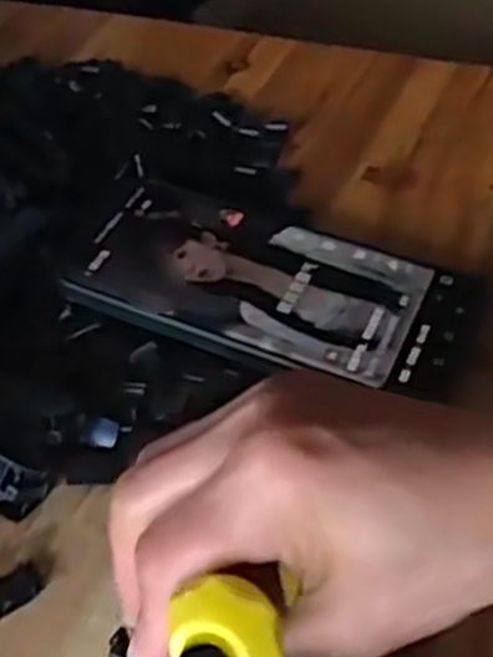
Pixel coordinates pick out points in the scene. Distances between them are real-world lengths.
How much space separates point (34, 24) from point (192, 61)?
0.126 metres

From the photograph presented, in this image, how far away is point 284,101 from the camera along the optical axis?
20.29 inches

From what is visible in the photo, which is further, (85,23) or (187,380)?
(85,23)

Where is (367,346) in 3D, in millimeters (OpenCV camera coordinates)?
(45, 7, 361)

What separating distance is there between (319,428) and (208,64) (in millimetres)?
379

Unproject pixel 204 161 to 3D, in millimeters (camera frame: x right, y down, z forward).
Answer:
(-21, -84, 469)

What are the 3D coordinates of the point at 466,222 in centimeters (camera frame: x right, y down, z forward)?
(9.8, -4.9, 43.5)

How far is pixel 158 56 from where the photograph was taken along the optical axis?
0.566m

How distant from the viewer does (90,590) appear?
0.304 metres

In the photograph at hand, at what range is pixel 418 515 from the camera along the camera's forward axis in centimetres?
22.9

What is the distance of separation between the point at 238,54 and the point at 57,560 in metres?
0.353

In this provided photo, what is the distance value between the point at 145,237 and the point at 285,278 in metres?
0.064

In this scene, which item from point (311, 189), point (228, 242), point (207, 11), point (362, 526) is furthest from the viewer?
point (207, 11)

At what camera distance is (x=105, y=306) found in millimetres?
378

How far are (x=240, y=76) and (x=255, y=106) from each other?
0.128ft

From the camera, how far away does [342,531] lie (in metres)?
0.228

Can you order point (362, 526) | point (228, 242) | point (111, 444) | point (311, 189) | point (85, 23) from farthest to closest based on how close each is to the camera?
1. point (85, 23)
2. point (311, 189)
3. point (228, 242)
4. point (111, 444)
5. point (362, 526)

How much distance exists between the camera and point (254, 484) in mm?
227

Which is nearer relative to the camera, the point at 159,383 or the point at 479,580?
the point at 479,580

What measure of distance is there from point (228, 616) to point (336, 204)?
0.267 m

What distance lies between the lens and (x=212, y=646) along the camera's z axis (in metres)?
0.210

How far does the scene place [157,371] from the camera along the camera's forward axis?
367mm

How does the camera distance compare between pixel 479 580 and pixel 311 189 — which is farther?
pixel 311 189
